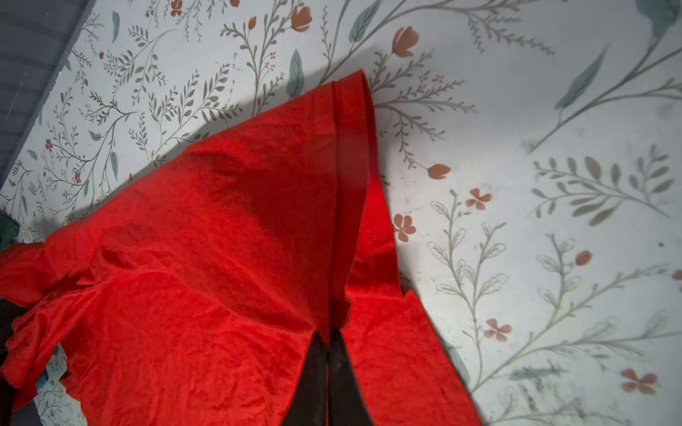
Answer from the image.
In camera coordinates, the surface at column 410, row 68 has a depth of 14.3 centimeters.
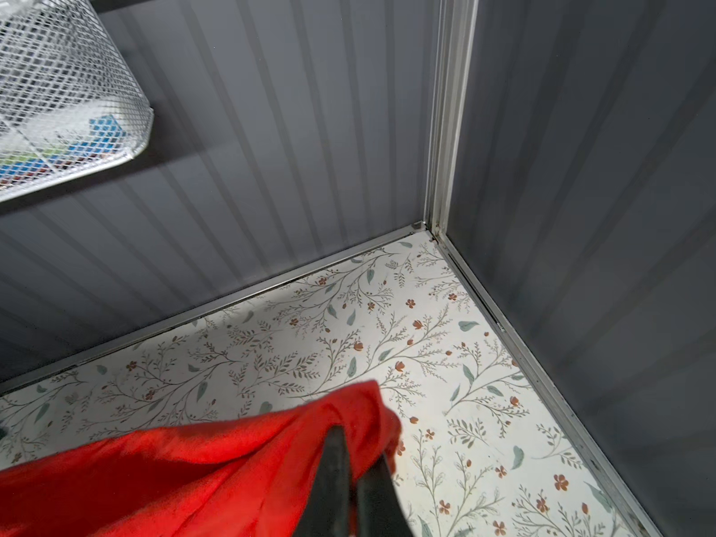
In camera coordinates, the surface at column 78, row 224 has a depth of 41.9 centimeters.
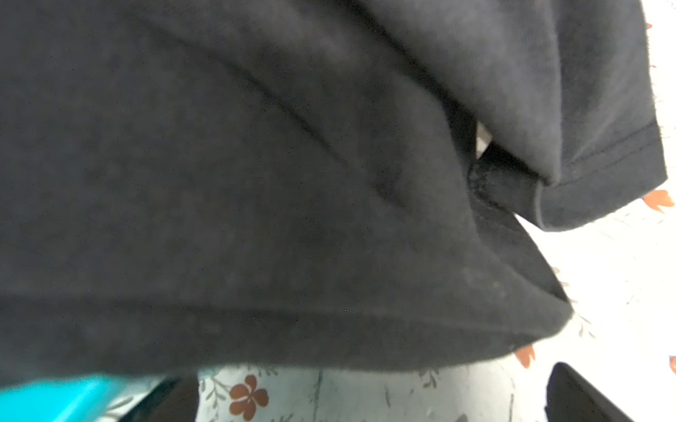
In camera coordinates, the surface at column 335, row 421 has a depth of 13.5 centimeters.
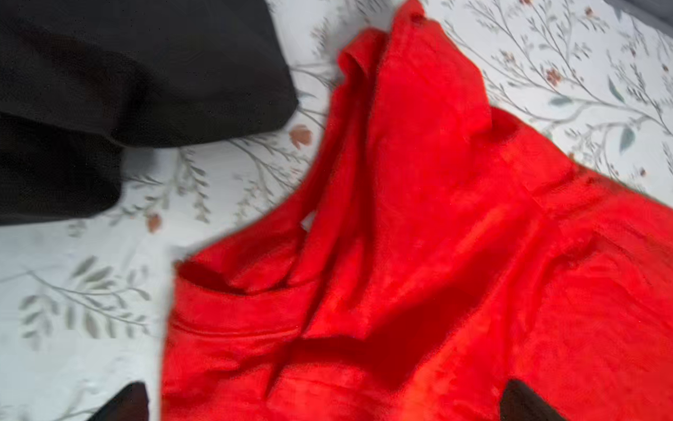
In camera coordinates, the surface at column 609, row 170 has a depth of 32.2 centimeters.
